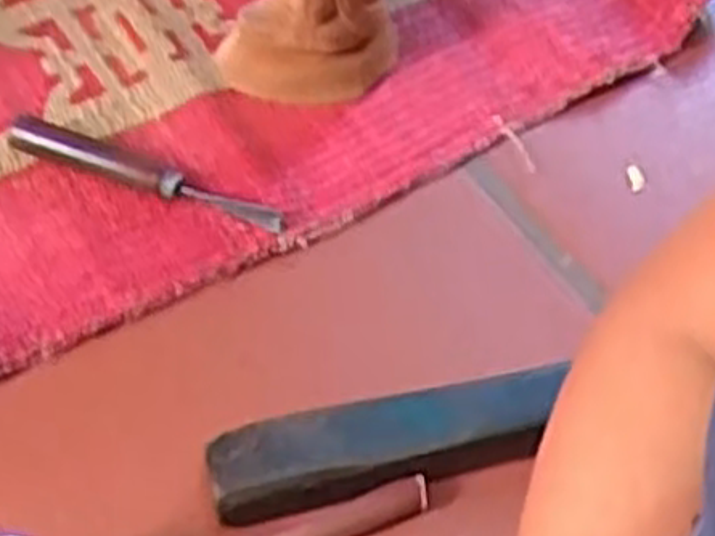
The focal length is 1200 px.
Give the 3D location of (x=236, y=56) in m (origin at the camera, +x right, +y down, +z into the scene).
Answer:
(-0.073, -0.129, 0.733)

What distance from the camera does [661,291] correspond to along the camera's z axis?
0.349m

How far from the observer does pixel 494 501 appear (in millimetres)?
576

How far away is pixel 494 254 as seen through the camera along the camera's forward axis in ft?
2.230

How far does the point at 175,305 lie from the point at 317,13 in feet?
0.625

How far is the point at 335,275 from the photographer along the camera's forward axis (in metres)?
0.668

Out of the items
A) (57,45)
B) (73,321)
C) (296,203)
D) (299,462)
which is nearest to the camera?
(299,462)

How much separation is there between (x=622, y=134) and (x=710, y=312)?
16.44 inches

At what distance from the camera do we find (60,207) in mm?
686

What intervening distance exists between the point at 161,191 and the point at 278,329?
10.8cm

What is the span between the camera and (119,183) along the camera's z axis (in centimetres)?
69.0

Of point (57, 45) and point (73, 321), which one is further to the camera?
point (57, 45)

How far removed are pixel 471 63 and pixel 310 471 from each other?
1.060ft

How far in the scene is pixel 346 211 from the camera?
686 mm

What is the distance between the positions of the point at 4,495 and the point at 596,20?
477mm

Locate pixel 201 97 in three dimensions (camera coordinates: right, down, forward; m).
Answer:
(-0.095, -0.105, 0.736)

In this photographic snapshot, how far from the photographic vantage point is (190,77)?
749mm

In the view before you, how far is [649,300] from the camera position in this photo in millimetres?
350

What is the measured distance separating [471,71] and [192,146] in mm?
187

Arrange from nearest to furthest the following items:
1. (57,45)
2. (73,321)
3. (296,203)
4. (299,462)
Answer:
1. (299,462)
2. (73,321)
3. (296,203)
4. (57,45)

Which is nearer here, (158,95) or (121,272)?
(121,272)

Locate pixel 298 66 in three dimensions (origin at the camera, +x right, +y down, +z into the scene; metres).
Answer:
(-0.036, -0.122, 0.730)
